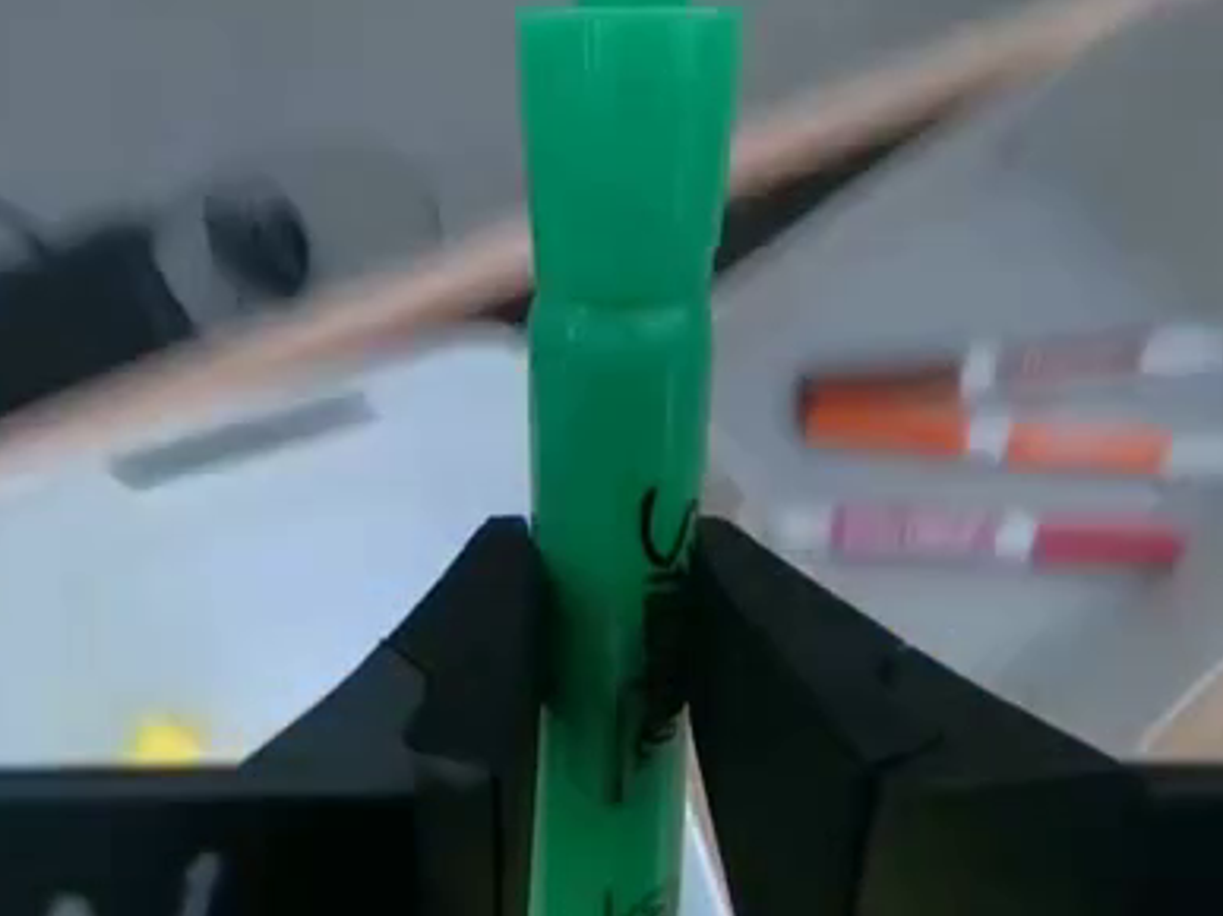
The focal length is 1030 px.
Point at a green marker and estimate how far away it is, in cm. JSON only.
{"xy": [630, 55], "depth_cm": 7.4}
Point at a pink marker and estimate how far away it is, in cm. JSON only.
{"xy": [864, 532], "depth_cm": 28.8}
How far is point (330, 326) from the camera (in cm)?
28.3
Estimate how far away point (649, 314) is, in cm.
8.1
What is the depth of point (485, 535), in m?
0.10
